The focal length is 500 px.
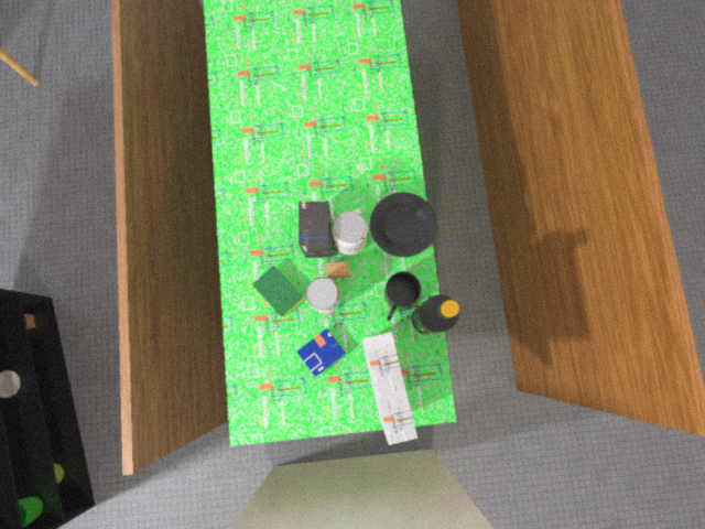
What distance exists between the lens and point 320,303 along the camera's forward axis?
1.10 metres

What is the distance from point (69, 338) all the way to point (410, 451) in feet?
4.19

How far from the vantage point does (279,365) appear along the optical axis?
3.890 feet

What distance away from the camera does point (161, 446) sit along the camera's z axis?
3.796 feet

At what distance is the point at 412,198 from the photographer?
1.24 metres

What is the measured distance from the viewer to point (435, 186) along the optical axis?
1891 mm

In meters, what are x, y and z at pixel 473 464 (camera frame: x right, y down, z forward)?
(0.415, 0.687, 1.721)

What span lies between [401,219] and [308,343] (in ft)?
1.23

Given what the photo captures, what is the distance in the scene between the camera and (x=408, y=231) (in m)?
1.24

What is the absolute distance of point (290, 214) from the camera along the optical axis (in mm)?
1248

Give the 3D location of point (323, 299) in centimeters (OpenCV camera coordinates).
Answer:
(-6.4, 7.6, 110.1)

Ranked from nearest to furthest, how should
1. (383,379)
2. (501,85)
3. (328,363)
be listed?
(383,379) < (328,363) < (501,85)

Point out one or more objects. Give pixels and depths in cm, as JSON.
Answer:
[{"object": "mug", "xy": [401, 291], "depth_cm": 121.0}, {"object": "block", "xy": [338, 270], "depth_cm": 118.1}, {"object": "box", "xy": [321, 352], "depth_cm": 116.2}, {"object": "sponge", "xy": [278, 291], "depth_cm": 118.3}]

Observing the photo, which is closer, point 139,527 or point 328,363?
point 328,363

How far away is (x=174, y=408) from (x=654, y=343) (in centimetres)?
108.5

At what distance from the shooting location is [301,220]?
1.08 metres

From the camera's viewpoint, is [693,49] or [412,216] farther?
[693,49]

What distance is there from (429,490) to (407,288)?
0.51m
